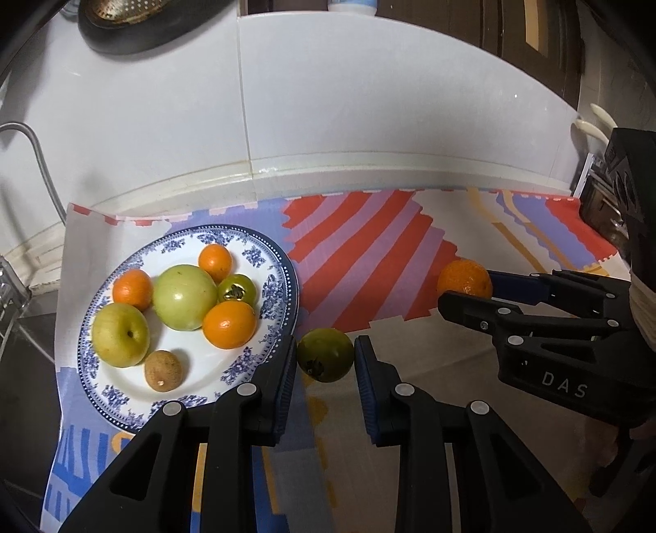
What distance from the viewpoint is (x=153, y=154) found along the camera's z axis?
230mm

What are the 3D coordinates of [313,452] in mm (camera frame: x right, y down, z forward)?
(-7, 100, 120)

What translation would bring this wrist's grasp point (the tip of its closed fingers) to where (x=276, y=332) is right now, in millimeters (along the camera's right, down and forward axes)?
(-32, 2, 34)

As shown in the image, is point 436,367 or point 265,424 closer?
point 265,424

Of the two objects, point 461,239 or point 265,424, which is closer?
point 265,424

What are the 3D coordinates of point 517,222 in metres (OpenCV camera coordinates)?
(0.301, -0.089, 0.304)

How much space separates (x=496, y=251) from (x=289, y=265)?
239 millimetres

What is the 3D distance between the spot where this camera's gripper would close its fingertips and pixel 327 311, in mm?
63

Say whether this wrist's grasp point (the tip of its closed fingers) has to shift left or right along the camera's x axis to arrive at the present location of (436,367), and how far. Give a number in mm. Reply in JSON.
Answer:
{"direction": "right", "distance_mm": 79}

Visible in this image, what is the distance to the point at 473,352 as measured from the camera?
0.163 m

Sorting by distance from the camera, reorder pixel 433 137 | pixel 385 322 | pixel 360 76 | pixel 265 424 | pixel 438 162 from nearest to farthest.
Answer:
pixel 265 424
pixel 385 322
pixel 360 76
pixel 433 137
pixel 438 162

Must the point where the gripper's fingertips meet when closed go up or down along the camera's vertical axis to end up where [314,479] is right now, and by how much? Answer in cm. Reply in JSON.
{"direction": "down", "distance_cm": 7.7}

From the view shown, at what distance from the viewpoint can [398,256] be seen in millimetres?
240

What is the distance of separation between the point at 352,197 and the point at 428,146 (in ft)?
0.450

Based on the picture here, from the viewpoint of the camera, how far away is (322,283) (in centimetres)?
21.5

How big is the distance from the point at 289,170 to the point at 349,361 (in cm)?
25.0

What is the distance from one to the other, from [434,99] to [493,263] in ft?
0.726

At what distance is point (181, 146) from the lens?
0.773ft

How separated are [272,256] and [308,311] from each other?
6.3 centimetres

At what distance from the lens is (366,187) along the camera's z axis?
0.313 m

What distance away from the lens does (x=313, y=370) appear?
0.357ft

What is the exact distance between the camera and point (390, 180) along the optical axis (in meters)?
0.312

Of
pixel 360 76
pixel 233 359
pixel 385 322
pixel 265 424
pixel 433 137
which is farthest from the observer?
pixel 433 137

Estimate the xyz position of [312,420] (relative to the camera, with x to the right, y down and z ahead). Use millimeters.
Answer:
(-8, 85, 135)

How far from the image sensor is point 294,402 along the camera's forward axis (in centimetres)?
14.2

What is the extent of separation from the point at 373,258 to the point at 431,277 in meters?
0.058

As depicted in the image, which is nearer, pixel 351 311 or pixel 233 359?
pixel 233 359
